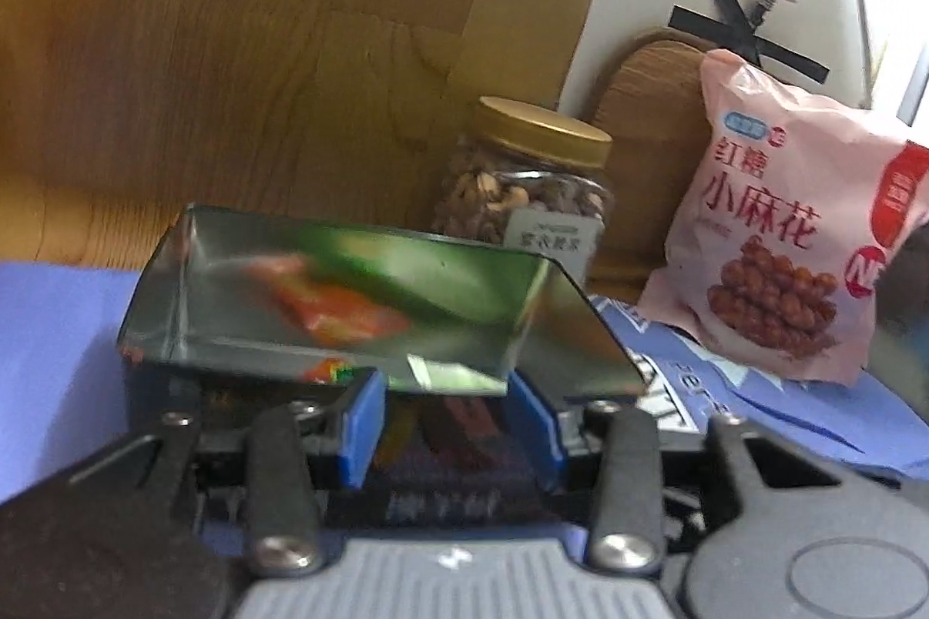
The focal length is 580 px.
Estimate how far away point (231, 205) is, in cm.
37.3
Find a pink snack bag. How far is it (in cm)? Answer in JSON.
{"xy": [806, 195], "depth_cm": 37.1}
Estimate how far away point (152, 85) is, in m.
0.311
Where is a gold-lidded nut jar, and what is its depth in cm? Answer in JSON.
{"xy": [523, 185], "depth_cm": 32.9}
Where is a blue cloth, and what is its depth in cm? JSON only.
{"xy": [1, 383], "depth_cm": 20.8}
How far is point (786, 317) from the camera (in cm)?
39.9
